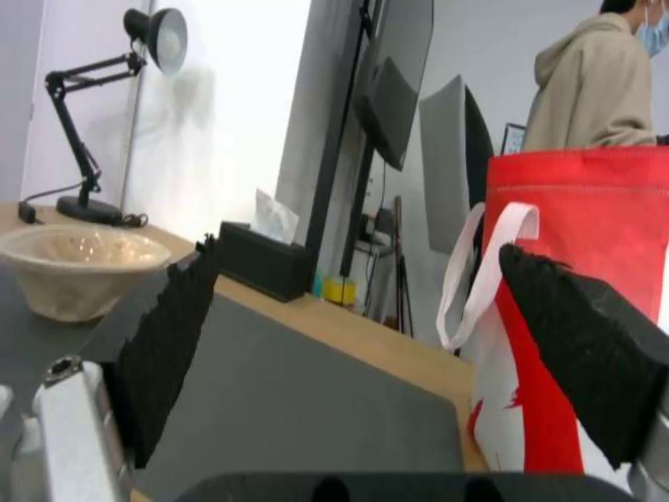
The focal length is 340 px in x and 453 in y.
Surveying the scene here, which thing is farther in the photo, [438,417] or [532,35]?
[532,35]

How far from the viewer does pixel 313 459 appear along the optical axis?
36.3cm

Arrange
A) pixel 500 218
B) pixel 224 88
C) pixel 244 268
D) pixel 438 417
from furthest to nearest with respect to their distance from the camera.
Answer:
1. pixel 224 88
2. pixel 244 268
3. pixel 438 417
4. pixel 500 218

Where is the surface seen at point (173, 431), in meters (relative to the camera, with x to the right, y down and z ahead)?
(-0.161, 0.135, 0.332)

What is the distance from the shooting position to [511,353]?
0.30 meters

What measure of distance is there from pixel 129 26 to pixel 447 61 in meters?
2.56

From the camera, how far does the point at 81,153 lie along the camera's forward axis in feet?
2.97

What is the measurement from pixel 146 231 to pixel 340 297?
678mm

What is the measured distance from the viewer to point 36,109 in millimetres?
1163

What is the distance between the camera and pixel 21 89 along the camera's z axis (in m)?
1.12

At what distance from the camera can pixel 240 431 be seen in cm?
36.2

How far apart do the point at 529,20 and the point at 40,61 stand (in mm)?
3026

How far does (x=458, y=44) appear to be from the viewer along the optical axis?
2770 mm

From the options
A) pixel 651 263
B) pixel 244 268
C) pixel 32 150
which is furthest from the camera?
pixel 32 150

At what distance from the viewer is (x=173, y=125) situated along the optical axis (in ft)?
3.45

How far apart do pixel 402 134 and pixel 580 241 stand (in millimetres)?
1234

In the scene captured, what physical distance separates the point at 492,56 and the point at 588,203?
9.488 feet

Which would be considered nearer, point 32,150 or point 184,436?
point 184,436

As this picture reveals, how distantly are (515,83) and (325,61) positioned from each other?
220.8cm

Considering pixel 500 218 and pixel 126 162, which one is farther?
pixel 126 162

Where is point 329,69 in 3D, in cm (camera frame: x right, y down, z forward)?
(-2.1, -43.2, 107.4)

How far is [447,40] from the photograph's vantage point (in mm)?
2799

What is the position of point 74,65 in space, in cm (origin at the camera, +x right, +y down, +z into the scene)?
(-87.4, -46.2, 111.8)
